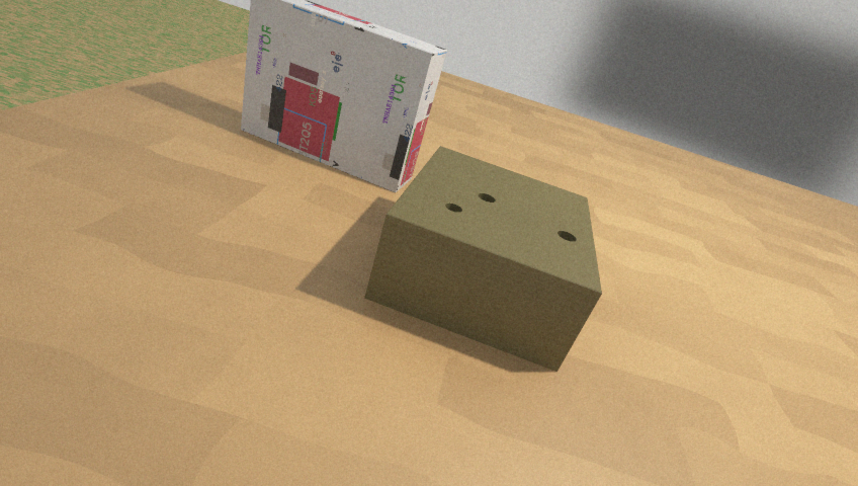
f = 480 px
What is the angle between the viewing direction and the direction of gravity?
~60 degrees
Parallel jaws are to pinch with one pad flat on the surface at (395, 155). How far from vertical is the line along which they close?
~90 degrees
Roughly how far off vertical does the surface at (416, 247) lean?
~0 degrees
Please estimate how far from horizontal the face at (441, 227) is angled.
~1 degree
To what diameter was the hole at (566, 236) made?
~1.4 centimetres
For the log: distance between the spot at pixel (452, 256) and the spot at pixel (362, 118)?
~21.3 centimetres
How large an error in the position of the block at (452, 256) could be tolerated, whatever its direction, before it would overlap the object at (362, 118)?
~3.4 centimetres
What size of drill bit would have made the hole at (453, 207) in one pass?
~1.2 centimetres
